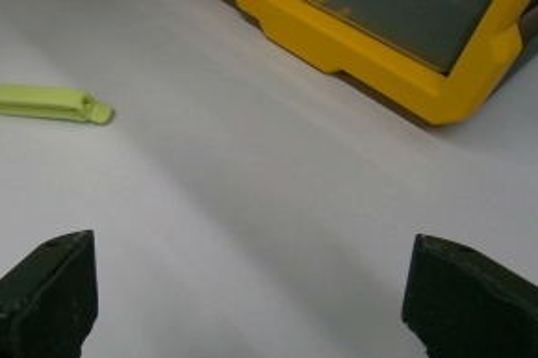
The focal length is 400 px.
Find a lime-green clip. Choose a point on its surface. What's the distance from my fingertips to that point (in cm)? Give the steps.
Where the fingertips would meet: at (242, 246), depth ≈ 11.2 cm
Lime-green clip: at (49, 102), depth ≈ 20.4 cm
Ahead = object depth − fingertip depth = 20.4 − 11.2 = 9.2 cm
Right of the fingertips ≈ -9.1 cm
Down from the fingertips ≈ -6.7 cm
Total distance = √(ahead² + right² + down²) = √(9.2² + (-9.1)² + (-6.7)²) = 14.6 cm
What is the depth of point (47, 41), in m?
0.253
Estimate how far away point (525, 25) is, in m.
0.172
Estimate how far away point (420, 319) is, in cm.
9.2
